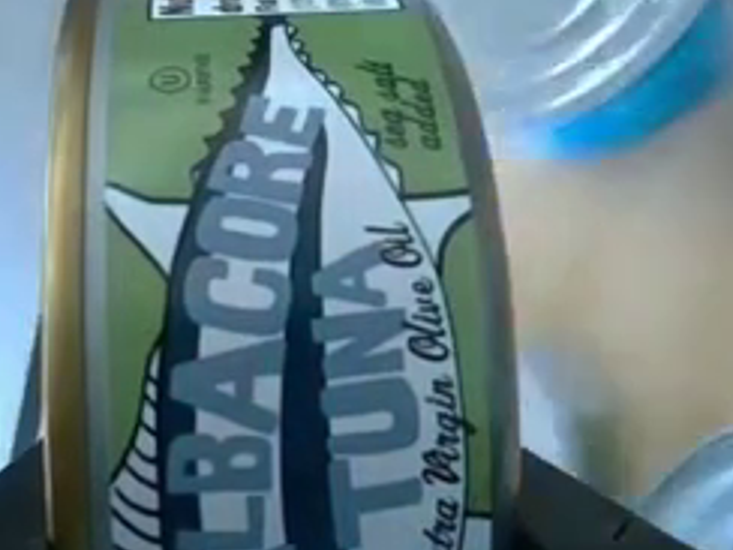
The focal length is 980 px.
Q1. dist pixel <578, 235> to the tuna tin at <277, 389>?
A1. Roughly 196 mm in a straight line.

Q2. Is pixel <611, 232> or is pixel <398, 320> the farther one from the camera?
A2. Farther: pixel <611, 232>

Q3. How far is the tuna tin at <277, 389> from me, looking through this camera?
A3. Estimated at 74 mm.

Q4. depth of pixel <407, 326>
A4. Its depth is about 77 mm.

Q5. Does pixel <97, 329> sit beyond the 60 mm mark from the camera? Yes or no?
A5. yes

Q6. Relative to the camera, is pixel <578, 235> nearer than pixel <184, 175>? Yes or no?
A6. no

